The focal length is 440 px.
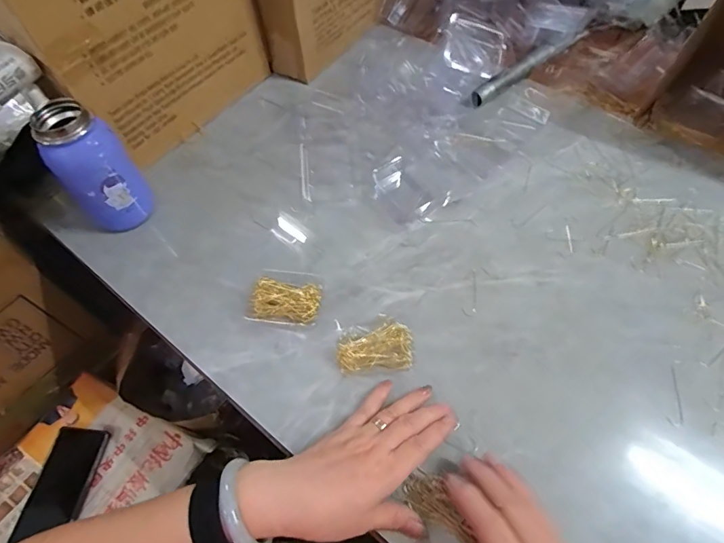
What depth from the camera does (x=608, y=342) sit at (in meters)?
0.420

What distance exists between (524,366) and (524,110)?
0.378 m

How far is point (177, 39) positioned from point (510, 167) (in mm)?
450

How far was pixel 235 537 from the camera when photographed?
304 mm

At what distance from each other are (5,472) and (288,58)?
0.752m

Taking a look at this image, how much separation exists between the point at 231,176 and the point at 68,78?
0.198 meters

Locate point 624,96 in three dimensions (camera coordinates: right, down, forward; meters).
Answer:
(0.382, -0.255, 0.634)

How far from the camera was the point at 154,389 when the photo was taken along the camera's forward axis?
797 mm

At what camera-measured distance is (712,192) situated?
523mm

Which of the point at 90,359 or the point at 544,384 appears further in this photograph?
the point at 90,359

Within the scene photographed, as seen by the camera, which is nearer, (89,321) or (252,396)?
(252,396)

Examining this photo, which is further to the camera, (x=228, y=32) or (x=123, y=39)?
(x=228, y=32)

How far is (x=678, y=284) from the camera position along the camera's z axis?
453 millimetres

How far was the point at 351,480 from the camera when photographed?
31.7cm

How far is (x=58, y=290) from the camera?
25.81 inches

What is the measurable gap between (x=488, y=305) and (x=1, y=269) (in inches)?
24.30

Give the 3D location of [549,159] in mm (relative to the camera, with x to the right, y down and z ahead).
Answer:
(244, -145, 566)

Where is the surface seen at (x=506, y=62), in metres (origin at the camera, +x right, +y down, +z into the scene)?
(0.217, -0.315, 0.655)

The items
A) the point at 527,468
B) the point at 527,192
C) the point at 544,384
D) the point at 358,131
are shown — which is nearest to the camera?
the point at 527,468

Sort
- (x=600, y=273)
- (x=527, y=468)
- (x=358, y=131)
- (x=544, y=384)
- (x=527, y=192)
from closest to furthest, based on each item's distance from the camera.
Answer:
(x=527, y=468) → (x=544, y=384) → (x=600, y=273) → (x=527, y=192) → (x=358, y=131)

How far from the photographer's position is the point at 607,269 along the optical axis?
1.539ft

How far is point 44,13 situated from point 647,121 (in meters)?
0.721

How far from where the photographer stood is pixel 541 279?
1.529ft
